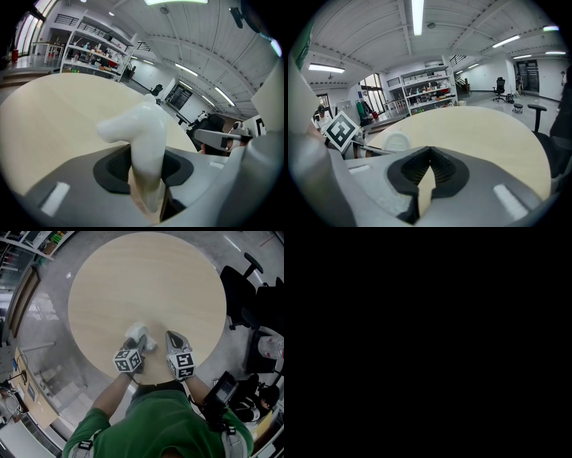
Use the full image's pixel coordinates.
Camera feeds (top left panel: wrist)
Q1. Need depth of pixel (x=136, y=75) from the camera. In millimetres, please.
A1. 5739 mm

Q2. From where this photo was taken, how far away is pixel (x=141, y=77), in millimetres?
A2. 5539 mm

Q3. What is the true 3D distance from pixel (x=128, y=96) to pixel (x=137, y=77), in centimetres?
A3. 603 cm

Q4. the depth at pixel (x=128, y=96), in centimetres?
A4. 50 cm

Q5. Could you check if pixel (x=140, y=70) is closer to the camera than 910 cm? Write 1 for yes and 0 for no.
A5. 1

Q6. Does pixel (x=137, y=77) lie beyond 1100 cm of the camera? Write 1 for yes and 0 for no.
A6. 0

